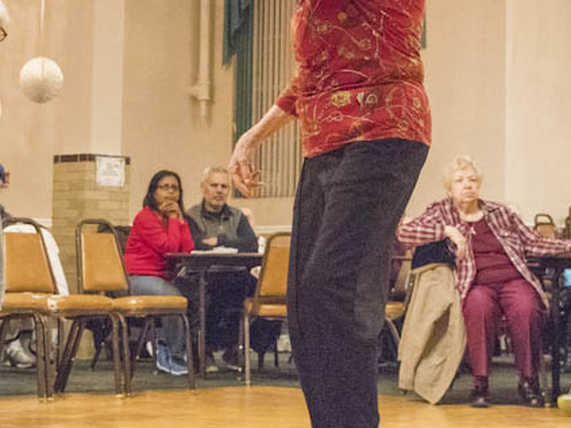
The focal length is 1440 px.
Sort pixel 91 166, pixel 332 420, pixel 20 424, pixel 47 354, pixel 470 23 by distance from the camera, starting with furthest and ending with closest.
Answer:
pixel 470 23 > pixel 91 166 > pixel 47 354 > pixel 20 424 > pixel 332 420

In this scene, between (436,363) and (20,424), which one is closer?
(20,424)

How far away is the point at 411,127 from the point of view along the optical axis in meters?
2.77

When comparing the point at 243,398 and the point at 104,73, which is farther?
the point at 104,73

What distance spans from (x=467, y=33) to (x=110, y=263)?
210 inches

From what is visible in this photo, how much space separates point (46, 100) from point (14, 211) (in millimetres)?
1038

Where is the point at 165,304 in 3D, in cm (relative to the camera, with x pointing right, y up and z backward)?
(-56, -42, -675)

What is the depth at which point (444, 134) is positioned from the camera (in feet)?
38.0

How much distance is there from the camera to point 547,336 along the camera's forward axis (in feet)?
22.4

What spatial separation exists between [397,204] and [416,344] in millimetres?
3764

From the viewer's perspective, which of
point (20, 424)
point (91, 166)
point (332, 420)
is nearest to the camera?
point (332, 420)

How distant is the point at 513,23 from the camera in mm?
11231

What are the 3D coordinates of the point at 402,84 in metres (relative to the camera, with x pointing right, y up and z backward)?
(0.23, 0.25, -2.79)

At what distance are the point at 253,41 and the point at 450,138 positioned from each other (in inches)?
85.9

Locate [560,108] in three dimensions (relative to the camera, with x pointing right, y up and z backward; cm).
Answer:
(222, 85, -1174)

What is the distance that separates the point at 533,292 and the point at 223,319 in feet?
7.92

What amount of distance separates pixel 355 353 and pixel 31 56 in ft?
29.8

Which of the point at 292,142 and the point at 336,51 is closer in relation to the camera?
the point at 336,51

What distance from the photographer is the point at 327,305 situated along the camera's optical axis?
2707 mm

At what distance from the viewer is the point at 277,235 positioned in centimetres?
726

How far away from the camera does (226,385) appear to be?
7.19 metres

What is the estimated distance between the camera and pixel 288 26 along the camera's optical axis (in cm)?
1233

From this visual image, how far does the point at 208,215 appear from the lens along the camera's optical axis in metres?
8.68
